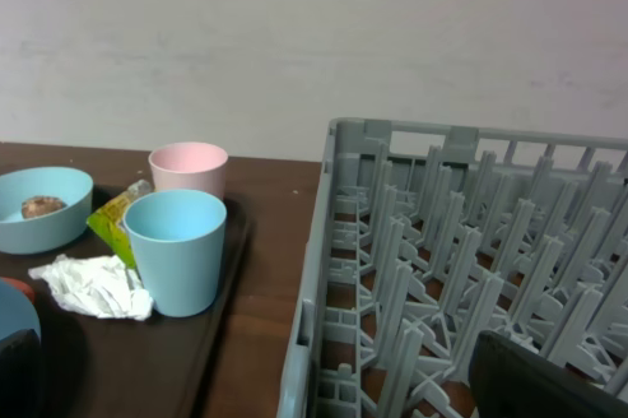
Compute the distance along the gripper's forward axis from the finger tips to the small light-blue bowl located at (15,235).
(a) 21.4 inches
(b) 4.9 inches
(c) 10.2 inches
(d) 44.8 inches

c

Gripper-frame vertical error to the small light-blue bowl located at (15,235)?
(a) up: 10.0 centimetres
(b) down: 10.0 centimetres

b

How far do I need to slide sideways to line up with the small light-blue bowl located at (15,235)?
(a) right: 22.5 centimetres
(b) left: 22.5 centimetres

b

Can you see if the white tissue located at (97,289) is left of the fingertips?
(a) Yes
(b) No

a

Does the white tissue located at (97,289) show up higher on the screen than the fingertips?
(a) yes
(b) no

a

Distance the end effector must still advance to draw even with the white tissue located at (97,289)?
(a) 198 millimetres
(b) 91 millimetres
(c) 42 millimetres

a

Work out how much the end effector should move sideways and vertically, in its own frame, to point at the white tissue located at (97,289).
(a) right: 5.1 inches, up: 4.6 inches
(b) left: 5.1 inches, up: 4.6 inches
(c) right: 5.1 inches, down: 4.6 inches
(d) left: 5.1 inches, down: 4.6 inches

d

